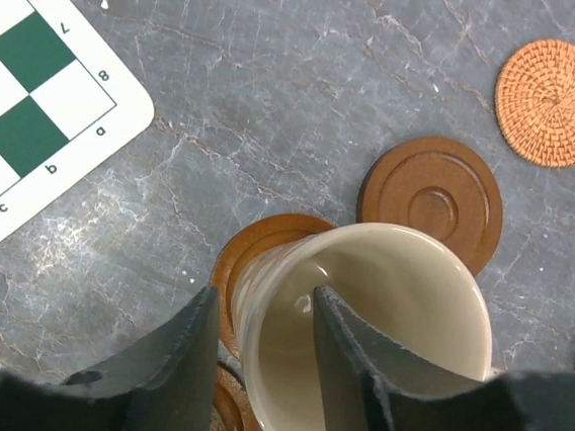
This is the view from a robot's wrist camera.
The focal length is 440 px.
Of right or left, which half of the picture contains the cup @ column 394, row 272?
right
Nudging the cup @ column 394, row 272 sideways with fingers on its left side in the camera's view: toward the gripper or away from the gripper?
away from the gripper
